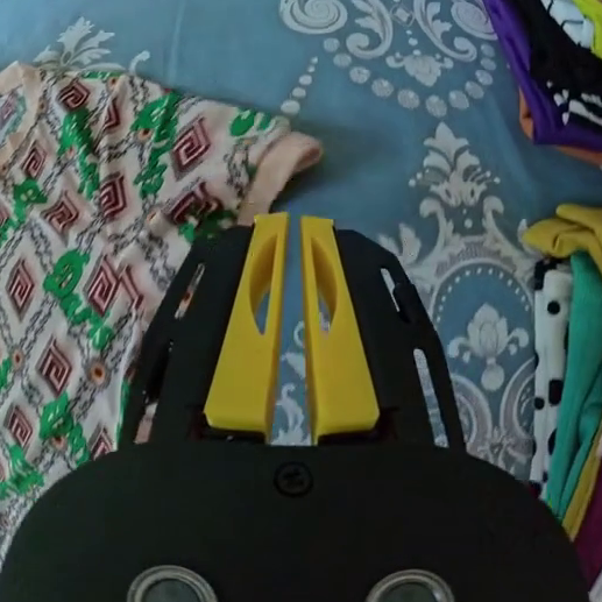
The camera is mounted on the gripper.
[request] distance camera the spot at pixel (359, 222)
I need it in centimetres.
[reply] 28.7 centimetres
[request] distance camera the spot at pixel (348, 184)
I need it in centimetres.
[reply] 29.0 centimetres
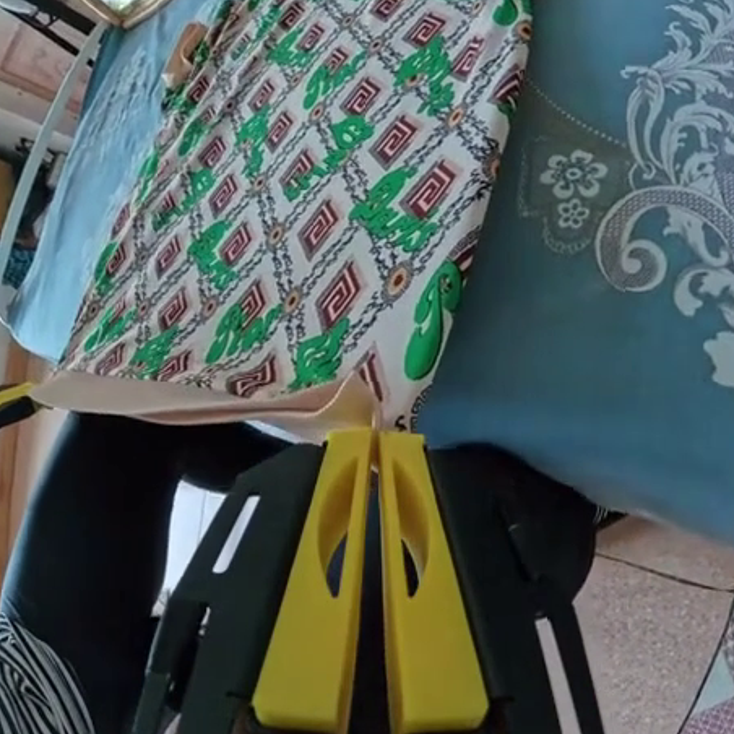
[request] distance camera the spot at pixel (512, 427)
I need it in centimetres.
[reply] 31.3 centimetres
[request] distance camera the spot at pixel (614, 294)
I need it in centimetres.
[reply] 28.6 centimetres
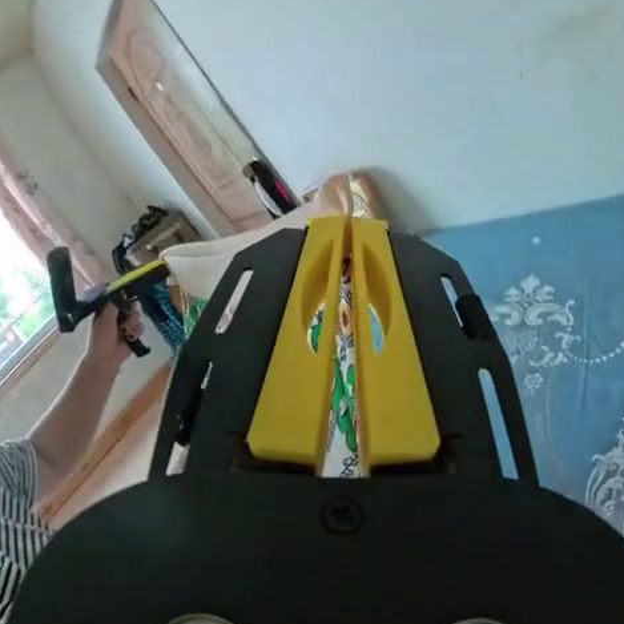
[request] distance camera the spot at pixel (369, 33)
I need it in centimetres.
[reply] 112.5 centimetres
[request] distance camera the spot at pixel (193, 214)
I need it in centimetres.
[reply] 339.5 centimetres
